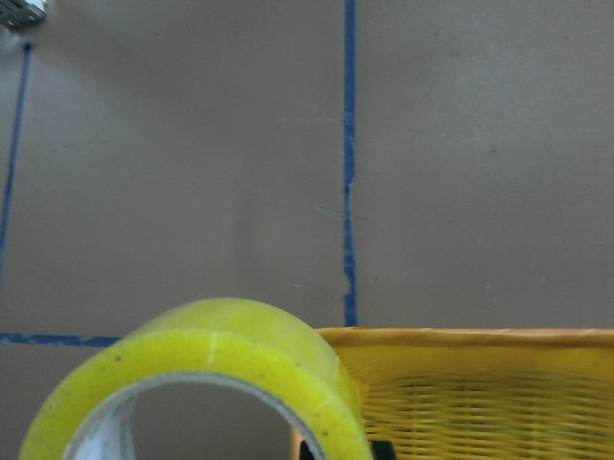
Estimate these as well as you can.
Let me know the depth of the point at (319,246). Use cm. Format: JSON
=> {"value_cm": 37.8}
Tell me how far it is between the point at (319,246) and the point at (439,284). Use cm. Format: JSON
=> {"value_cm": 10.2}
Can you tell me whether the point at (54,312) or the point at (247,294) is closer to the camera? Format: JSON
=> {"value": "point at (247,294)"}
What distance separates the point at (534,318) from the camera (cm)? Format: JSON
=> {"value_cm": 31.7}
